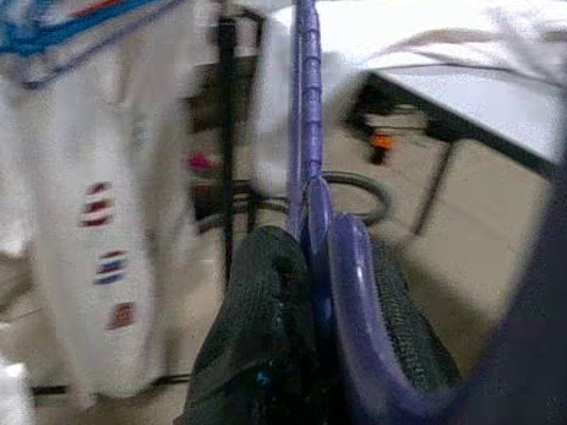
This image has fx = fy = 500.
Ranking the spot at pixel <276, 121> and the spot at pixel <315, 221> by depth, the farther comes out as the spot at pixel <276, 121>.
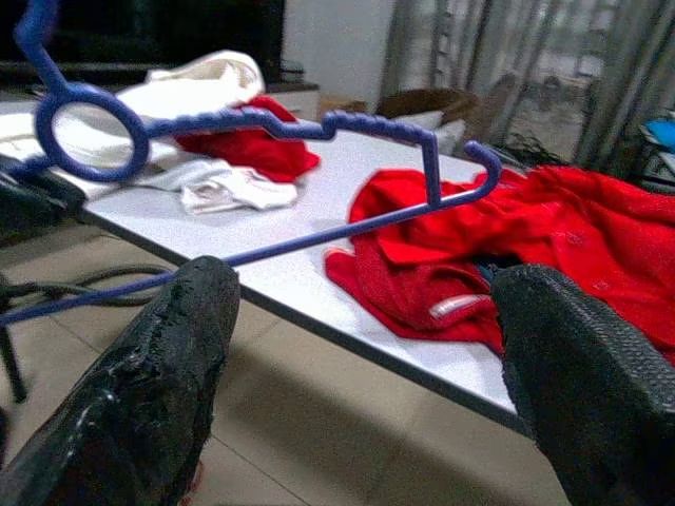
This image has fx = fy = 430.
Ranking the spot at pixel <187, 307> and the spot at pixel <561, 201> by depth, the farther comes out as the spot at pixel <561, 201>.
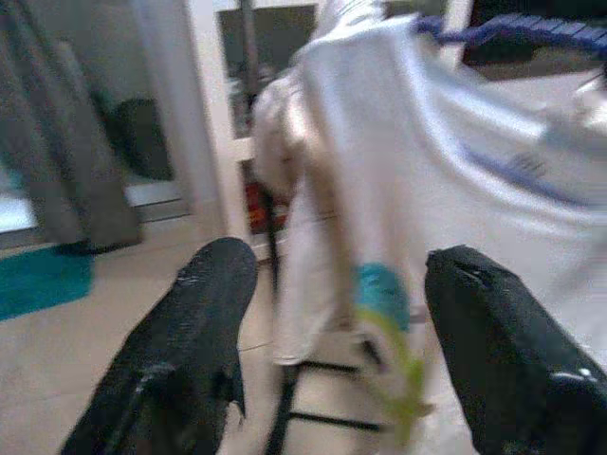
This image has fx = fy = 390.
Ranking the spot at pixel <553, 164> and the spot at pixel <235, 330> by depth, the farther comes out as the spot at pixel <553, 164>.
